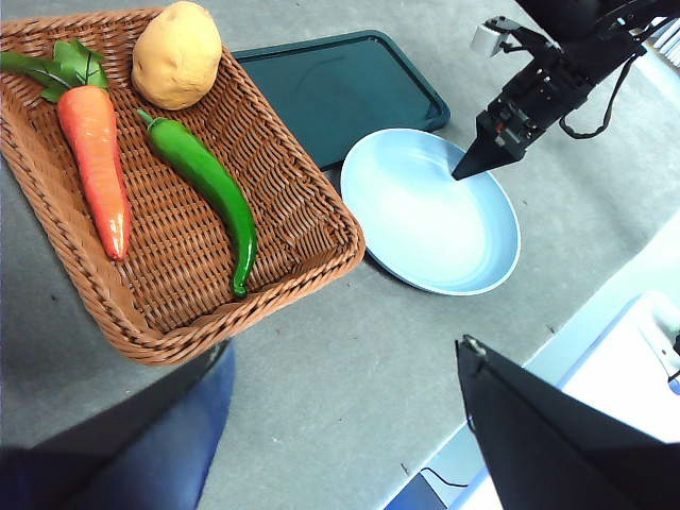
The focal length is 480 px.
Q: Is the tan potato right of the gripper or left of it? Tell me briefly.
A: Confirmed: left.
Q: Next target the carrot: what gripper-frame move gets the fingertips there? In m, please. Tell me briefly.
A: Roughly 0.181 meters left, 0.015 meters up and 0.234 meters forward.
Q: How far ahead of the fingertips, in the direction they point, is the pale blue plate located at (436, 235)? In m, please. Tell me briefly.
A: 0.349 meters from the fingertips.
Q: Please estimate how far the pepper lies ahead of the gripper tips along its pointing axis. In m, please. Tell me briefly.
A: 0.260 meters forward.
Q: I'm the arm. In my wrist camera, how far is the tan potato above or below where I'm pointing? In m, please. Tell me briefly.
A: Around 0.086 meters up, I think.
Q: Would the hand remain short of the brown wicker basket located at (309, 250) following a 0.2 meters forward move along its axis? True or false?
A: true
Q: The brown wicker basket sideways from the fingers: how far? In m, please. Tell me briefly.
A: 0.031 meters left, more or less.
